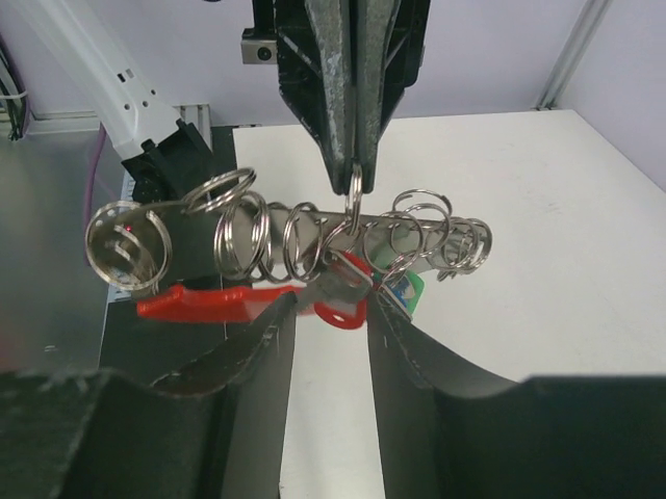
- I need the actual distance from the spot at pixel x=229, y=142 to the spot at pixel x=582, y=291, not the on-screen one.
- Straight line: 572 millimeters.
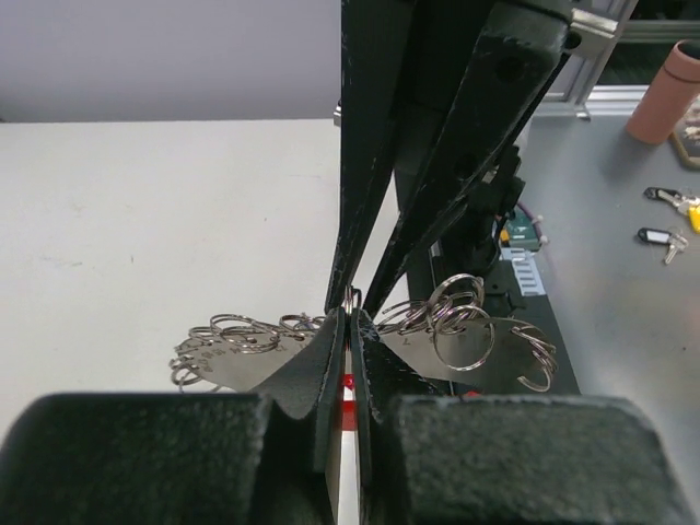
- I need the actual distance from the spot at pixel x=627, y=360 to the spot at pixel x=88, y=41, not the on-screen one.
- Straight line: 862 millimeters.
